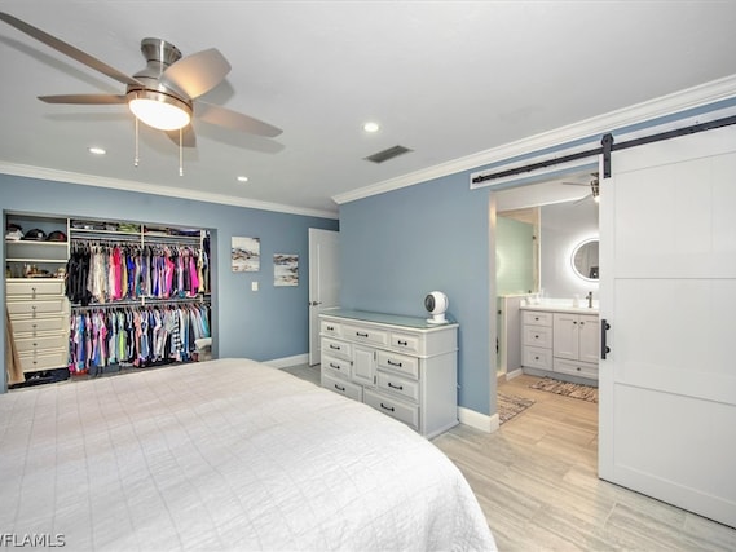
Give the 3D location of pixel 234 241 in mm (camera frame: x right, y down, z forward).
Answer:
(-1790, -471, 4570)

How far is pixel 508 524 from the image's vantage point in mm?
1785

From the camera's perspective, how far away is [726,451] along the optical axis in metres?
1.67

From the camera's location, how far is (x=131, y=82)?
55.1 inches

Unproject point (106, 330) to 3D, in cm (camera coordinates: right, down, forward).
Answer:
(-338, 71, 448)

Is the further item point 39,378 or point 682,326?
point 39,378

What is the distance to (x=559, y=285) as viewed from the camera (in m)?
4.61

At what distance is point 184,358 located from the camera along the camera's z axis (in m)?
4.97

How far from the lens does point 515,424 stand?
297cm

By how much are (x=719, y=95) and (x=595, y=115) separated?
58 centimetres

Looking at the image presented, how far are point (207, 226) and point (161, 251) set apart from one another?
1.08 m

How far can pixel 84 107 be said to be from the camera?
217 cm

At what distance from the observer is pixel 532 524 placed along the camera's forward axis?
1.77 m

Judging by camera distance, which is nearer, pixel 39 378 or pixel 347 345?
pixel 347 345

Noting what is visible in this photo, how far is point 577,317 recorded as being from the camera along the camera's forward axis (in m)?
4.00

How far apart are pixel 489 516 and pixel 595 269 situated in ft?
12.1

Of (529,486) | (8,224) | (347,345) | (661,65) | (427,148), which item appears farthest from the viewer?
(8,224)

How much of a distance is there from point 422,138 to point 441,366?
1907 millimetres

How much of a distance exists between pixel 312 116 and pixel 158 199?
2798 mm

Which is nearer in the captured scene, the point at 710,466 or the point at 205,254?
the point at 710,466

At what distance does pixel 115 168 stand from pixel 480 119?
3393 mm

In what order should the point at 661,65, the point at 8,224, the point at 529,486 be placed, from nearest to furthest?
the point at 661,65 < the point at 529,486 < the point at 8,224

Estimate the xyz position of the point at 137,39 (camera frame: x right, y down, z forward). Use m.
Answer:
(-1.00, -1.04, 1.50)
